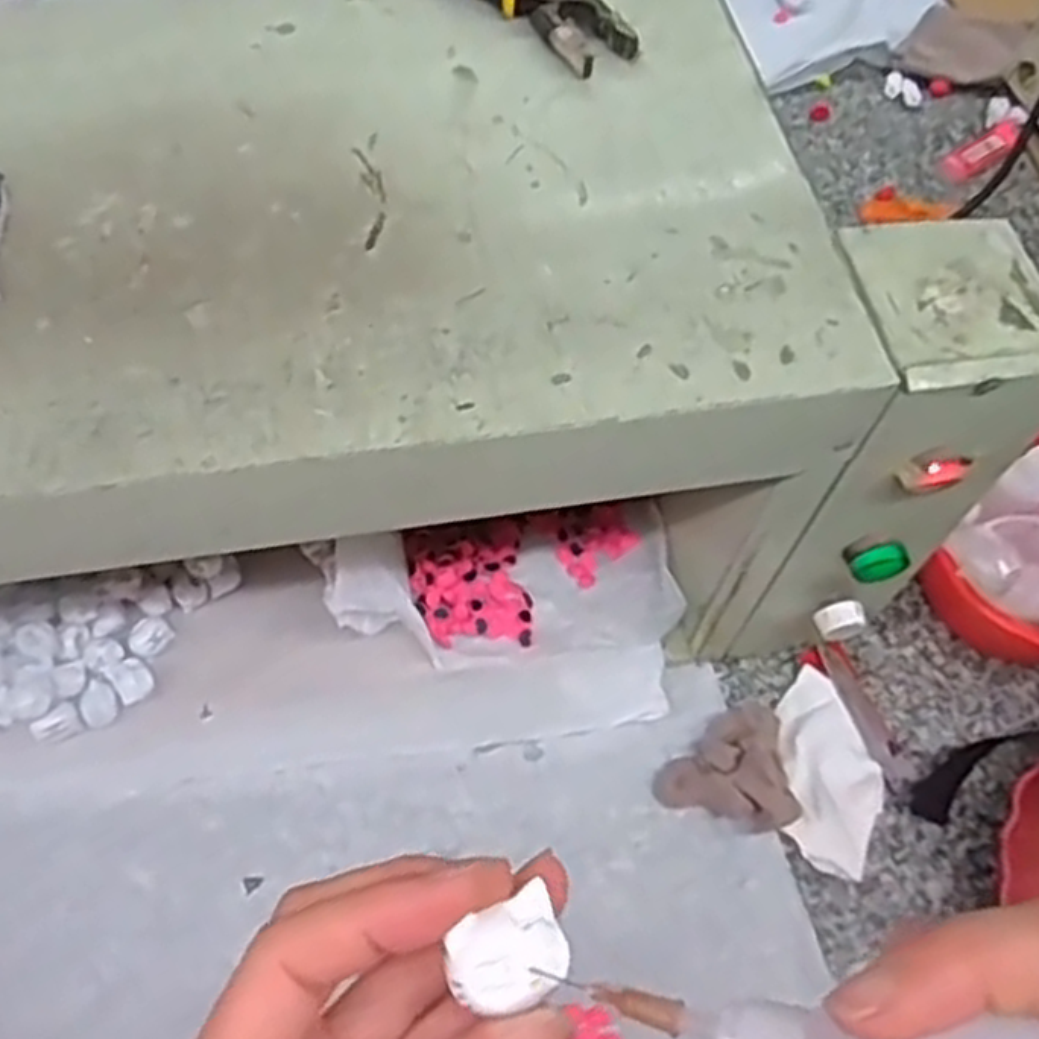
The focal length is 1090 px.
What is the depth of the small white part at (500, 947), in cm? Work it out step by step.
Edges: (450, 991), (561, 927)
Actual size ≈ 2.6 cm
Size in the image = √((561 - 450)² + (991 - 927)²) = 128 px
Distance = focal length × actual size / size in the image = 1090 × 2.6 / 128 = 22.1 cm
